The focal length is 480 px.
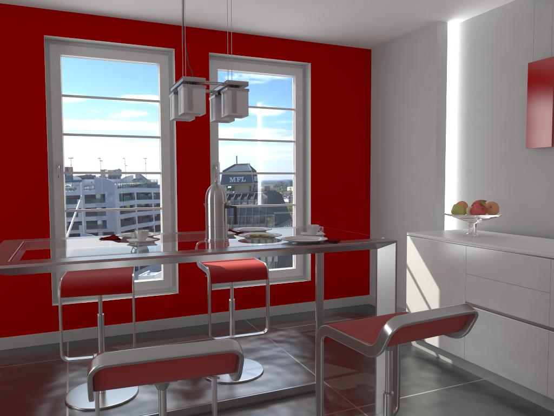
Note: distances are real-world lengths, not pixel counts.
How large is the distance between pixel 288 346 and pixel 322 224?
142 centimetres

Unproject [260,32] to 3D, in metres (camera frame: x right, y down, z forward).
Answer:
(-0.15, -1.57, 4.29)

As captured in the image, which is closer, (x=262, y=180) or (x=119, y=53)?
(x=119, y=53)

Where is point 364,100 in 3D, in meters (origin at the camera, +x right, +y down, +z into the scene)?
(0.89, -1.09, 4.86)

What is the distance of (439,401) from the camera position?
9.12 feet

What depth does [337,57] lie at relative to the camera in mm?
4708

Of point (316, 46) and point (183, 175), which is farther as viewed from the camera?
point (316, 46)

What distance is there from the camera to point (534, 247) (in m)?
2.83

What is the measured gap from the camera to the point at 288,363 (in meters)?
3.36

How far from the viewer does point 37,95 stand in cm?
368

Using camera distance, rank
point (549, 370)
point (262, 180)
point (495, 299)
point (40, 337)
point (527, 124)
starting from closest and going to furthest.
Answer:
point (549, 370), point (495, 299), point (527, 124), point (40, 337), point (262, 180)

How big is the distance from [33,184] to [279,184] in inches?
84.1

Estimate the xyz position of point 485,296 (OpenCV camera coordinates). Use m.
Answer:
(1.30, 0.55, 3.00)

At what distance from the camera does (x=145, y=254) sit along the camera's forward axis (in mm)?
1834

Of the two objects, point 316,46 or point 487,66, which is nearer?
point 487,66

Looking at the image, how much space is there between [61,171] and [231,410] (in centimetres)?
238

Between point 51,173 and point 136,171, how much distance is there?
658mm

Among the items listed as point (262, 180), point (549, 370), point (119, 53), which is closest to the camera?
point (549, 370)

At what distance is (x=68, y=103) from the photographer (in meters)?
3.89

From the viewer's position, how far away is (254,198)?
15.0 ft

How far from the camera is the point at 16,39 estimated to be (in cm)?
361

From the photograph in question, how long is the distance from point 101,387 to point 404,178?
3652mm

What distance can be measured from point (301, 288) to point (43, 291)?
2.27 metres
